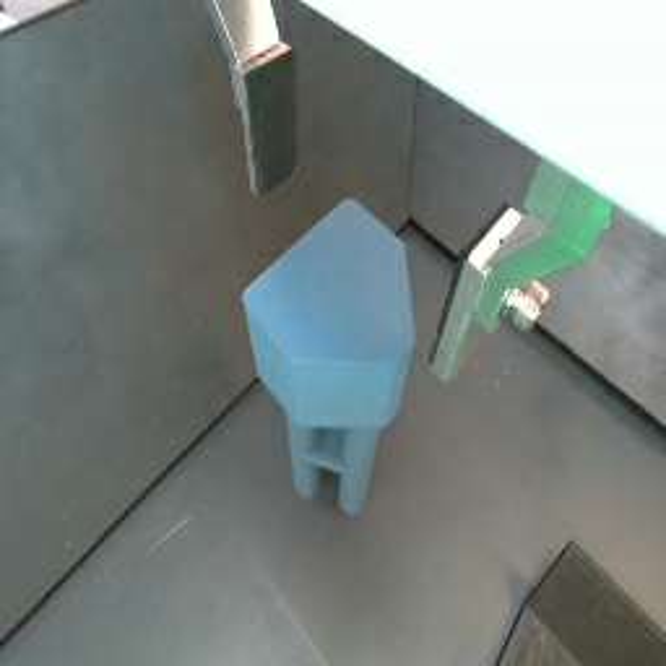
Input: What is the distance between the camera and pixel 128,388?
Output: I'd estimate 25.9 cm.
Input: how far away is pixel 74,295 from the camera in this shot
Output: Around 24.0 cm.
Input: If I'm looking through this camera, how far away is pixel 459,646?
Output: About 23.8 cm.
